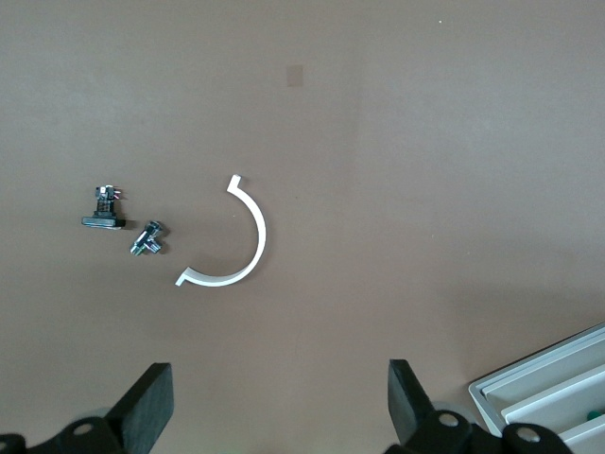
the white curved strip located at (190, 274) left or right of hand	left
the white curved strip located at (190, 274) camera range	58 cm
